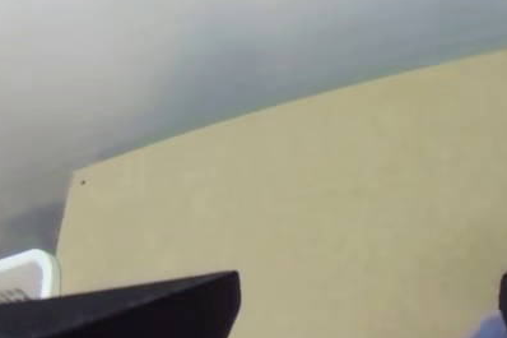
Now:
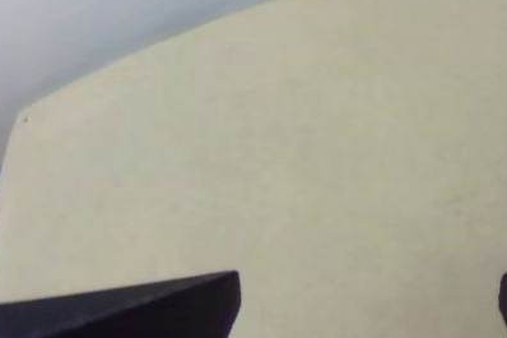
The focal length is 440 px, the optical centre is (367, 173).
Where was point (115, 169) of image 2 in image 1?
[185, 256]
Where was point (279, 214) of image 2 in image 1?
[350, 324]
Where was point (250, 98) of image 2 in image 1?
[318, 200]
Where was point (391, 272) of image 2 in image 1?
out of view
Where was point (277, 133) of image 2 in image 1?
[345, 241]
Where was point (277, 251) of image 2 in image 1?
out of view
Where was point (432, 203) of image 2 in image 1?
[485, 322]
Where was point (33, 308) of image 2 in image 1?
on the gripper
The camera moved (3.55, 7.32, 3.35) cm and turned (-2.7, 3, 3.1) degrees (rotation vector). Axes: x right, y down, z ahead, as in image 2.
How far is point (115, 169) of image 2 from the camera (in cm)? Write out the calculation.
Same point in image 1: (185, 256)
Lens distortion: too large to triangulate
Depth by eye ≈ 34.2 cm
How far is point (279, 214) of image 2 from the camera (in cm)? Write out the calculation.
Same point in image 1: (350, 324)
Lens distortion: too large to triangulate
Depth by eye ≈ 29.4 cm
